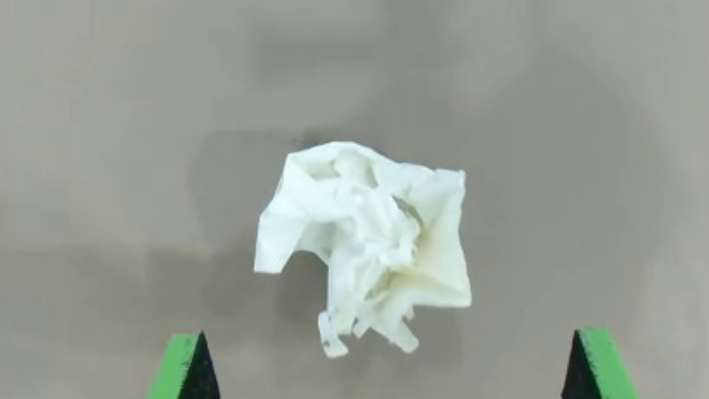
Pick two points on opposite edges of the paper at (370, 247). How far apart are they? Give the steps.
Physical span ≈ 5.4 cm
Edge pixels: (257, 254), (459, 242)
Span in the image = sqrt((459 - 257)^2 + (254 - 242)^2) = 202 px
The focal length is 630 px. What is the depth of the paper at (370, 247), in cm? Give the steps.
Depth = focal length * physical span / span in the image = 630 * 5.4 / 202 = 16.8 cm
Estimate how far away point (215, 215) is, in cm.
18.3
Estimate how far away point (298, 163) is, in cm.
15.7
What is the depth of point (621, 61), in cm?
17.9
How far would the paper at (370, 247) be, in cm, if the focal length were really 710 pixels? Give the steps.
Depth = focal length * physical span / span in the image = 710 * 5.4 / 202 = 19.0 cm
